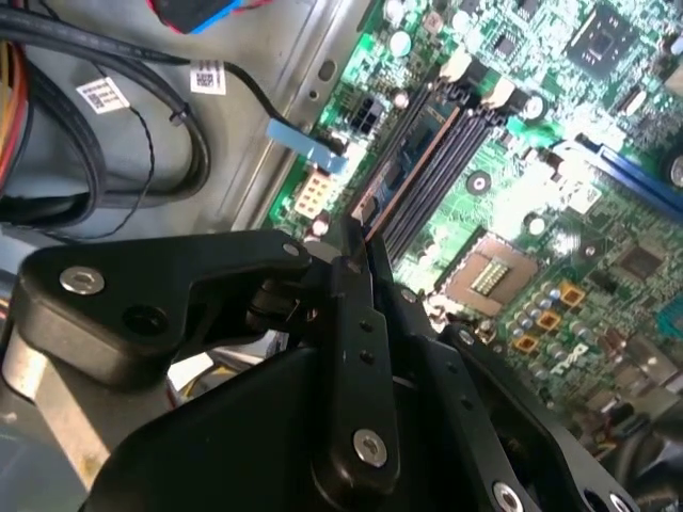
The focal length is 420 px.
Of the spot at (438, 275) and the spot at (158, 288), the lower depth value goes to the spot at (158, 288).
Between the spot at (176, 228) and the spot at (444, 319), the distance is 5.9 inches.
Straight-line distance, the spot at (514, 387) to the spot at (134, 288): 3.5 inches.
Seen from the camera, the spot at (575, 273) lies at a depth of 8.9 inches.
